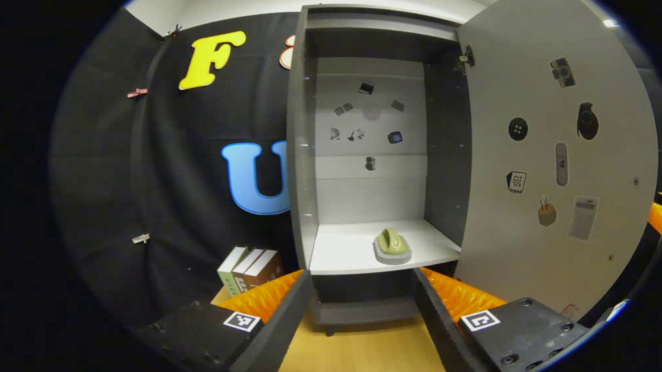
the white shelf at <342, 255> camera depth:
47.3 cm.
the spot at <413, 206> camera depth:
68.6 cm.
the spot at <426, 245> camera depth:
48.6 cm.
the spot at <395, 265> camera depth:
40.8 cm.
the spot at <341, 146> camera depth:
66.3 cm.
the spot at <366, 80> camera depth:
62.8 cm.
